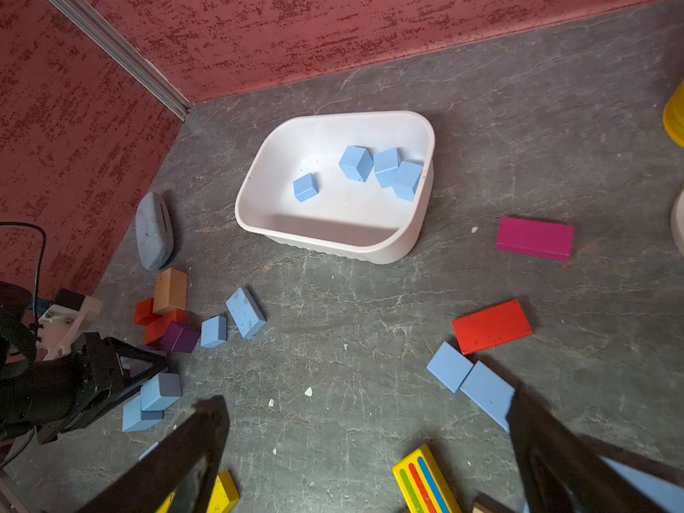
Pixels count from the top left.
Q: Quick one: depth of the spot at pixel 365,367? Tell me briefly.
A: From the lens, the spot at pixel 365,367 is about 30cm away.
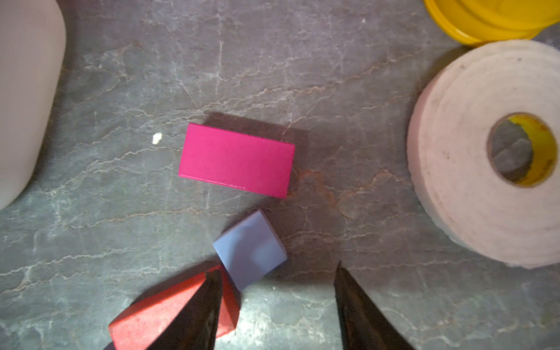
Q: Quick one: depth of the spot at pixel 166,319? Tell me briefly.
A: From the lens, the spot at pixel 166,319 is about 10cm away.
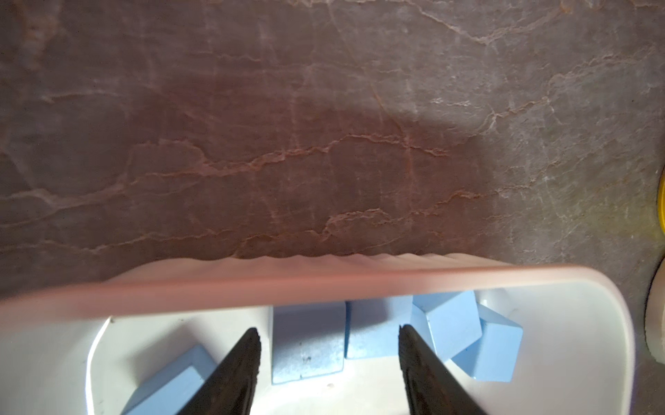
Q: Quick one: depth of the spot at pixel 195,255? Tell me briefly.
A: From the lens, the spot at pixel 195,255 is about 11cm away.
